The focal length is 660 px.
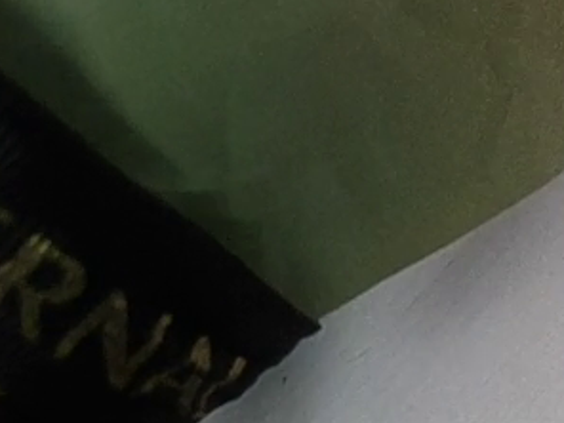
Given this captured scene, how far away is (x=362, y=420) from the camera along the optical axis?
0.121 m

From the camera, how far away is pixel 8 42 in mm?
62

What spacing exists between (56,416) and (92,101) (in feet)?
0.117

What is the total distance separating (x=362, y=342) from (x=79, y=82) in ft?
0.238

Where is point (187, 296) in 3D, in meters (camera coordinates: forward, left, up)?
(0.073, 0.011, -0.010)

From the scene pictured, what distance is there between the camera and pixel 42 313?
0.207ft

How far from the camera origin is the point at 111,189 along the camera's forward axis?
0.218 ft

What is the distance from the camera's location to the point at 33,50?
0.207 ft

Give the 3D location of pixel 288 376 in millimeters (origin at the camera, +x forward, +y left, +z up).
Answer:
(115, -2, -29)

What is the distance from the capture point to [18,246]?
0.197ft

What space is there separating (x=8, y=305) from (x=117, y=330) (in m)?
0.013

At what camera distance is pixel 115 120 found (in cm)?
6.9

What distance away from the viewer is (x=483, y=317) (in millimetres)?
121

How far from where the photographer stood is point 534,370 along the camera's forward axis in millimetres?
127

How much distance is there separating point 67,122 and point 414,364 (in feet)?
0.268

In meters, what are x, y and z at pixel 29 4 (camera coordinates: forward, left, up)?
(0.062, 0.026, 0.022)
